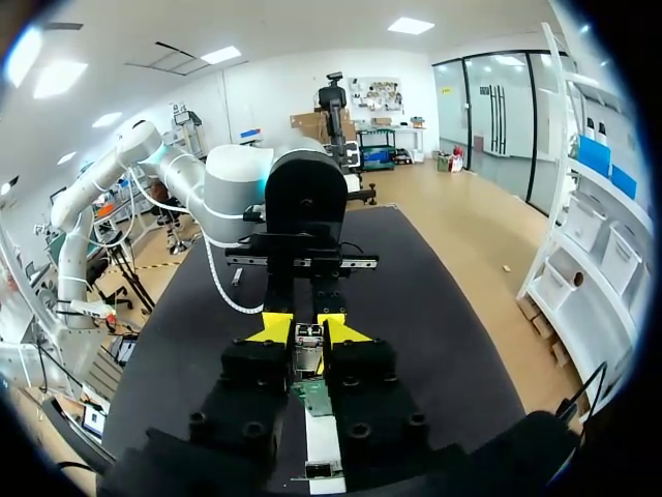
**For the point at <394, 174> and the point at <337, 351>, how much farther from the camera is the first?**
3.17m

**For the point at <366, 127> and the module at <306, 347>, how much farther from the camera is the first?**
3.30m

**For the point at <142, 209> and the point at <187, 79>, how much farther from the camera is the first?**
0.71m

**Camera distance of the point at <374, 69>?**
2.97m

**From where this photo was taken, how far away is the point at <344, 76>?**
3.03m

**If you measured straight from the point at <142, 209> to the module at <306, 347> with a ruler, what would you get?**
5.08m

